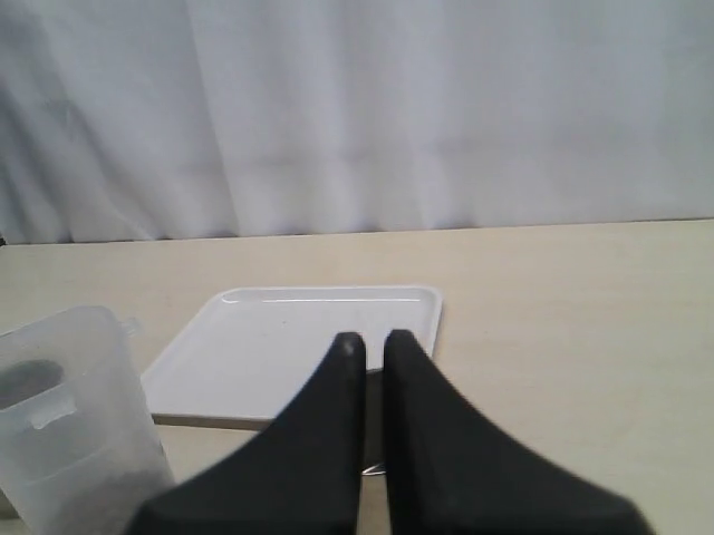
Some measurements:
Operator: Is the spot at pixel (245, 259) set back farther from the camera than the spot at pixel (102, 469)? Yes or no?
Robot: Yes.
Operator: Now find how far the spot at pixel (497, 349) is from the spot at pixel (68, 422). Report lengths in millimeters.
Robot: 351
Operator: The spot at pixel (598, 292) closer than 1000 mm to the lens? Yes or no?
Robot: Yes.
Operator: What's the spatial distance between the spot at pixel (42, 269) and the spot at pixel (102, 469) in millimeters?
Robot: 676
Operator: how far away is the spot at pixel (450, 398) from the spot at pixel (245, 259)
Report lengths in millimeters.
Robot: 691
Operator: Of the spot at pixel (450, 398) and the spot at pixel (68, 422), which is a longer way from the camera?
Robot: spot at pixel (68, 422)
